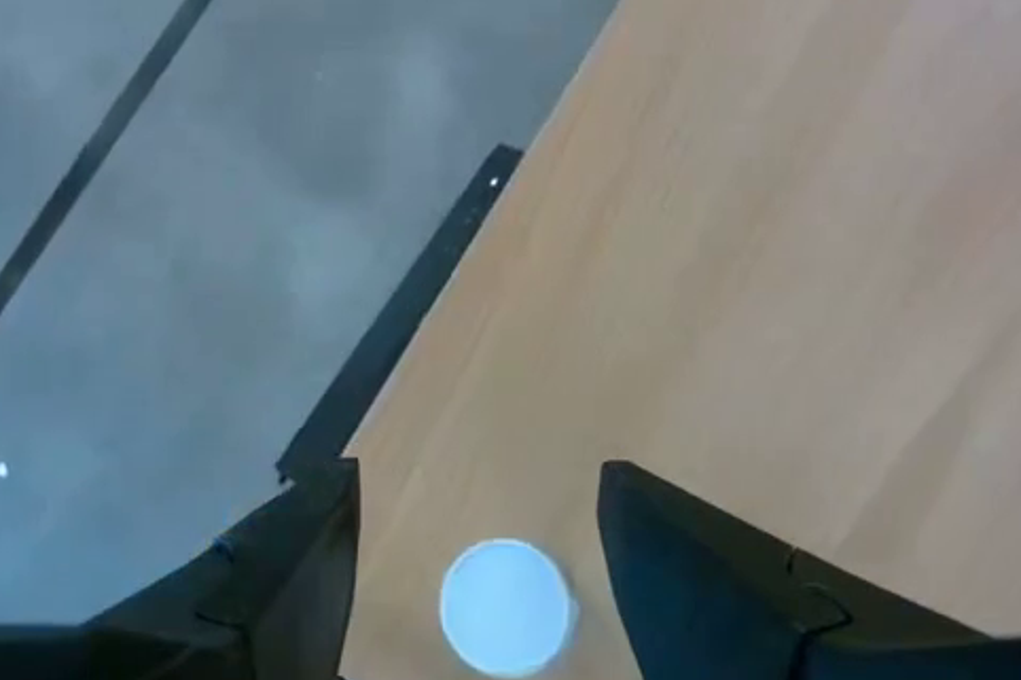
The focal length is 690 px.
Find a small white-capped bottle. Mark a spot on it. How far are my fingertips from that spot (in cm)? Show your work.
Where the fingertips would meet: at (494, 494), depth ≈ 11.0 cm
Small white-capped bottle: at (509, 609), depth ≈ 13.5 cm
Ahead = object depth − fingertip depth = 13.5 − 11.0 = 2.5 cm
Right of the fingertips ≈ 0.5 cm
Down from the fingertips ≈ 2.7 cm
Distance = √(ahead² + right² + down²) = √(2.5² + 0.5² + 2.7²) = 3.7 cm
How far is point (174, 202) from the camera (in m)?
0.962
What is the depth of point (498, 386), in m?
0.211
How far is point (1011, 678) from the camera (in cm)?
4.2
